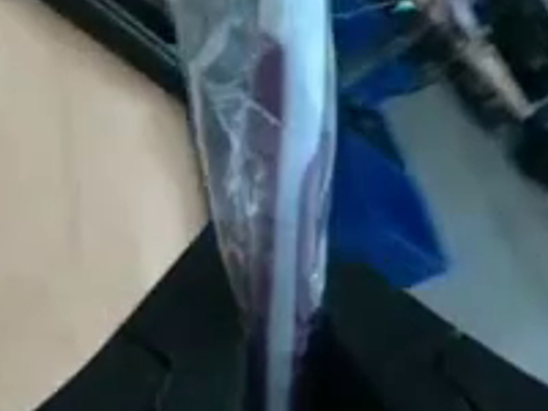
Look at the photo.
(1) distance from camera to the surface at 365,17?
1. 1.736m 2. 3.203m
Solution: 2
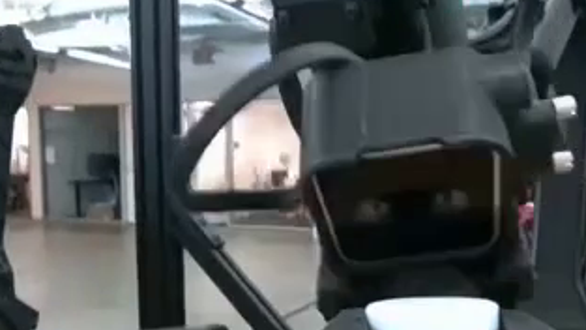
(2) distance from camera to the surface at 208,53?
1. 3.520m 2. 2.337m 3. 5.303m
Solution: 3
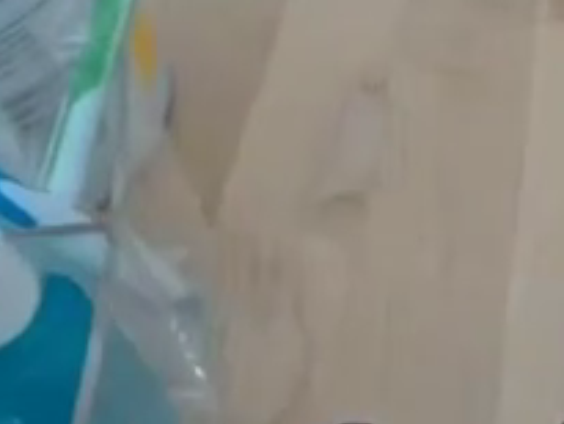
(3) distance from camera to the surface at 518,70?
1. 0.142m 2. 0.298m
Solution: 2
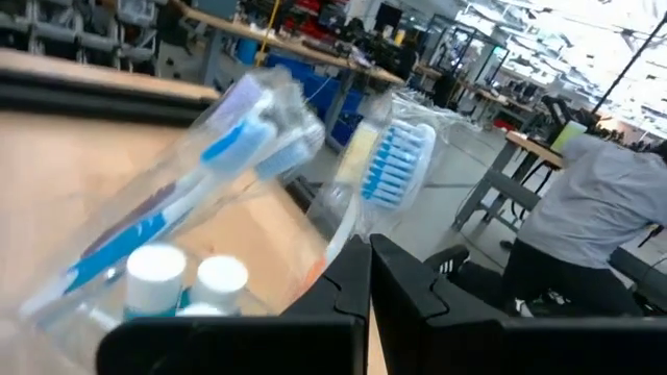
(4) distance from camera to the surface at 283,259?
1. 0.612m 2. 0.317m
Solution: 2
